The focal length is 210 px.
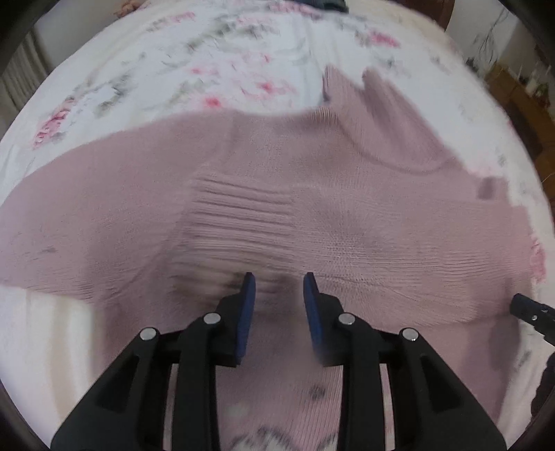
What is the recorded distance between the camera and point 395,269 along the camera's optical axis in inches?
5.53

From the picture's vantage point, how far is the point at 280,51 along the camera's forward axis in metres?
0.242

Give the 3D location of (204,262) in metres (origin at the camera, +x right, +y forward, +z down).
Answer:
(-0.046, 0.127, 0.021)

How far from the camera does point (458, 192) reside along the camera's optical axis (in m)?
0.172

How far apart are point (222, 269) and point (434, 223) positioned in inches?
7.09

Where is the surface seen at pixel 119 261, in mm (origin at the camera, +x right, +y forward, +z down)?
(-110, 116, 23)

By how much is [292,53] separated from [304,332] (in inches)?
13.92

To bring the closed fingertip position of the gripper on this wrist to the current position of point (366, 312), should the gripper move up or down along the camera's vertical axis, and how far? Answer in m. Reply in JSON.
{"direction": "down", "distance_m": 0.022}

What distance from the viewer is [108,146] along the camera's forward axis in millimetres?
150

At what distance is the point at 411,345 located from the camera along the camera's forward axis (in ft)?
0.200

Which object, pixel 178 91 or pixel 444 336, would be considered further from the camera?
pixel 178 91

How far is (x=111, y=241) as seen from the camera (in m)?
0.121

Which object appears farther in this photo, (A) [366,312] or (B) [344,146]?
(B) [344,146]

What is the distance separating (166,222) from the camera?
0.131m

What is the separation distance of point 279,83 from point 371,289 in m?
0.237

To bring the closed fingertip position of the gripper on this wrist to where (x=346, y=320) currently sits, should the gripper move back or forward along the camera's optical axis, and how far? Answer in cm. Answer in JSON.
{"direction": "back", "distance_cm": 5.3}

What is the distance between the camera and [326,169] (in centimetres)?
16.4

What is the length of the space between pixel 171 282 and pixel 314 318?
88 millimetres

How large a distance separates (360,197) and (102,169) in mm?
229

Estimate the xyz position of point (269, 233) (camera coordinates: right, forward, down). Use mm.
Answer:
(-6, 141, 3)

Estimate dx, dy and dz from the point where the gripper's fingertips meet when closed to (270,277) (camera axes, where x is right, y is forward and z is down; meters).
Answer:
(-0.005, 0.001, -0.005)

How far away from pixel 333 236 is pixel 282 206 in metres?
0.041

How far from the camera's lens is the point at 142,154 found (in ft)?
0.478

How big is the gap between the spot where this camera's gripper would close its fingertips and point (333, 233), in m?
0.052

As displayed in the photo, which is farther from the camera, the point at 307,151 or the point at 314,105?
the point at 314,105
